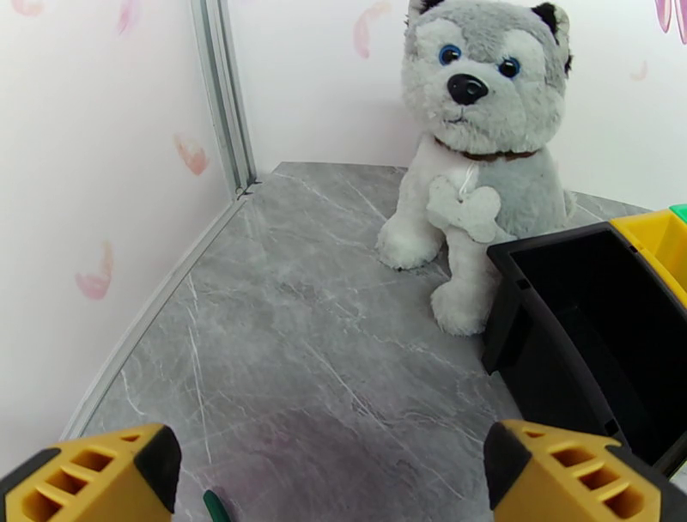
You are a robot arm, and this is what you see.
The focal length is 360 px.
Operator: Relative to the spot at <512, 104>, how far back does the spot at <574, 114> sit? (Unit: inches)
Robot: ~6.9 inches
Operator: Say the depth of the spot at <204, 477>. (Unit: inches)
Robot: ~7.0 inches
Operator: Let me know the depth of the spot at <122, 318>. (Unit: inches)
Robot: ~12.8 inches
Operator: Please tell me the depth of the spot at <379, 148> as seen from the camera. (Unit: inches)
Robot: ~17.3 inches
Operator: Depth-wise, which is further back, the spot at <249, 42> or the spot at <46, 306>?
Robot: the spot at <249, 42>
